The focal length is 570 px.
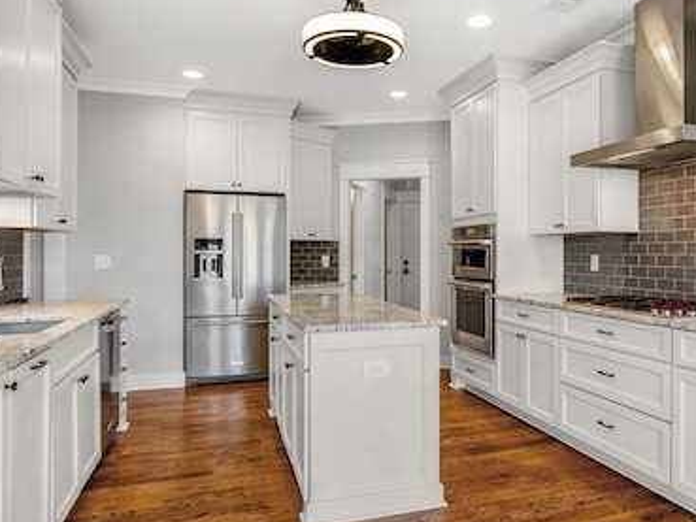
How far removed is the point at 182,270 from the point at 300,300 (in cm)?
176

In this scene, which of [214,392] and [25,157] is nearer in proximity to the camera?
[25,157]

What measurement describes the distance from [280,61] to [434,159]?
6.64 ft

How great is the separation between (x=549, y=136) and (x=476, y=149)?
683 mm

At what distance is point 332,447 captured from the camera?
8.38 ft

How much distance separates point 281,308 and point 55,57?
1739mm

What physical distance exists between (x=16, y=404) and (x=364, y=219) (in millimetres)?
5676

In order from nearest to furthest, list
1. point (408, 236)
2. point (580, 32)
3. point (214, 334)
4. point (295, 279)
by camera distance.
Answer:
point (580, 32) → point (214, 334) → point (295, 279) → point (408, 236)

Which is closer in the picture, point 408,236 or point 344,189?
point 344,189

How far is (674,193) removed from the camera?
327cm

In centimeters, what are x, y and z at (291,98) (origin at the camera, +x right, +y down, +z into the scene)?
(-49, -147, 523)

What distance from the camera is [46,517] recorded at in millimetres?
2256

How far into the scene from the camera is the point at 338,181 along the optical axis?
5.93 meters

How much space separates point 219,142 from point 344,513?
11.7ft

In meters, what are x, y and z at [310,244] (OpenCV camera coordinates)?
(-0.38, -0.18, 6.13)

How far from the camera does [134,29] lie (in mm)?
3765

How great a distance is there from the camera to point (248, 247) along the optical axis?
5131mm

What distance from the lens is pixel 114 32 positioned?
151 inches

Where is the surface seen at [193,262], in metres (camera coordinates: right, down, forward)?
(-1.29, 0.01, 5.04)

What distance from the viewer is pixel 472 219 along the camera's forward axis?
454cm

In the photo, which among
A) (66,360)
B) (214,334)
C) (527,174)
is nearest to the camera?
(66,360)

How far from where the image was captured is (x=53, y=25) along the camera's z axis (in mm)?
3050

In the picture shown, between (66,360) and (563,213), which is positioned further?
(563,213)
